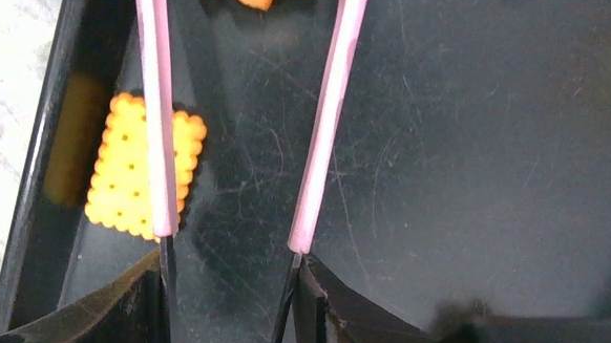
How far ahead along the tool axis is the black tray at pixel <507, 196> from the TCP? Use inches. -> 1.0 in
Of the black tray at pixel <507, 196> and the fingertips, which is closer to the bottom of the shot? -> the fingertips
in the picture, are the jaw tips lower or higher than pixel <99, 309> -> higher
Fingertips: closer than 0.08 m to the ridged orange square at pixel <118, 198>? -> yes
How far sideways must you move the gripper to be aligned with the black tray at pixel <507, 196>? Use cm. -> 9.9 cm right
